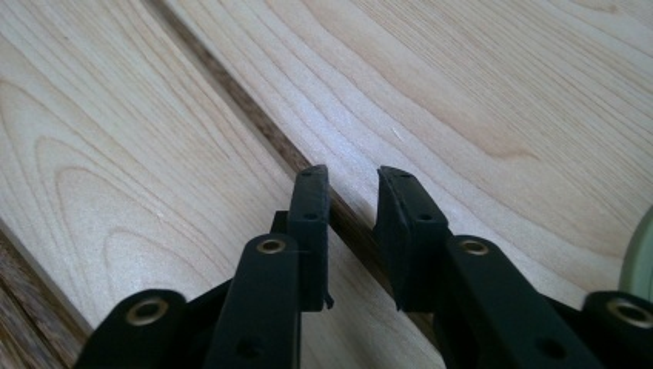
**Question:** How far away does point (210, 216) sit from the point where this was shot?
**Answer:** 0.110 m.

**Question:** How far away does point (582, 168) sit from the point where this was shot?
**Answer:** 0.126 m.

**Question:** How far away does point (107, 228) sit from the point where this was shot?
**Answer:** 0.106 m.

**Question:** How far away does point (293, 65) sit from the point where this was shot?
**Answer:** 0.134 m.

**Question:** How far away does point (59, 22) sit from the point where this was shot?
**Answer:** 0.134 m.

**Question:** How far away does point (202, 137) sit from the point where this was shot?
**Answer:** 0.120 m.

